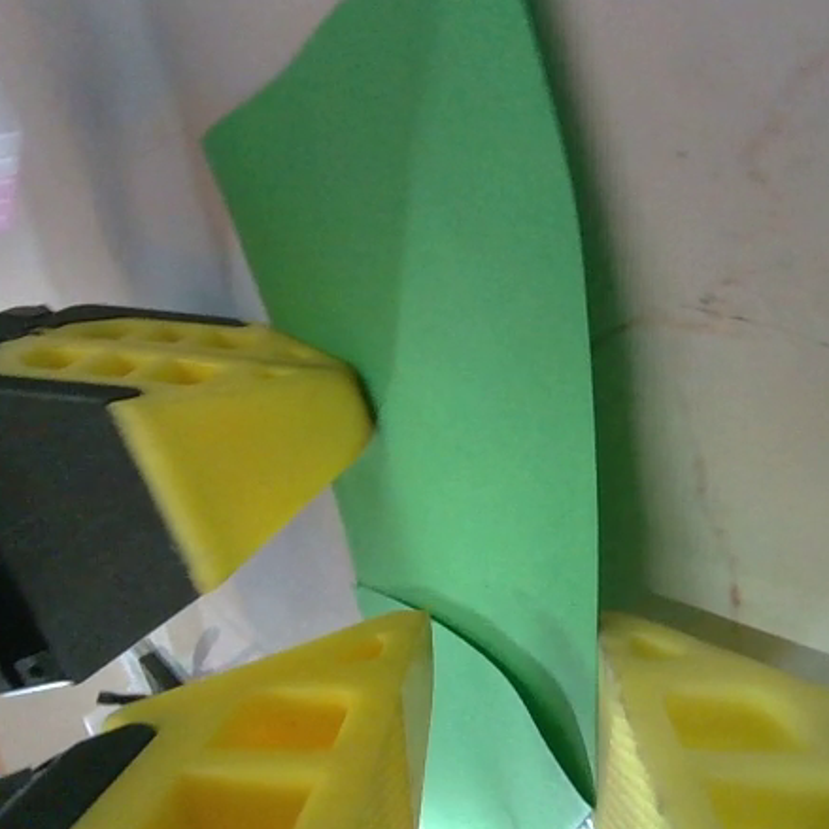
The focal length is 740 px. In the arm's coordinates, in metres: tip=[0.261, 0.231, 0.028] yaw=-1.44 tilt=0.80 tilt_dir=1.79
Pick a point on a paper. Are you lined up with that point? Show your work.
Paper: pixel (463, 344)
Going straight down, the gripper lands at: (586, 585)
Error right in the picture ~ -0.026 m
Error up in the picture ~ 0.027 m
Picture right, in the arm's axes = (cos(yaw), sin(yaw)) = (cos(-1.44), sin(-1.44)) = (0.130, -0.991)
Picture up, in the arm's axes = (-sin(yaw), cos(yaw)) = (0.991, 0.130)
Move = error right * picture right + error up * picture up = -0.026 * (0.130, -0.991) + 0.027 * (0.991, 0.130) = (0.023, 0.029) m
New position = tip + move = (0.261, 0.231) + (0.023, 0.029) = (0.284, 0.260) m
Length of the move = sqrt(0.023**2 + 0.029**2) = 0.037 m
Lined up (within 0.02 m)? 0.037 >= 0.02, so no
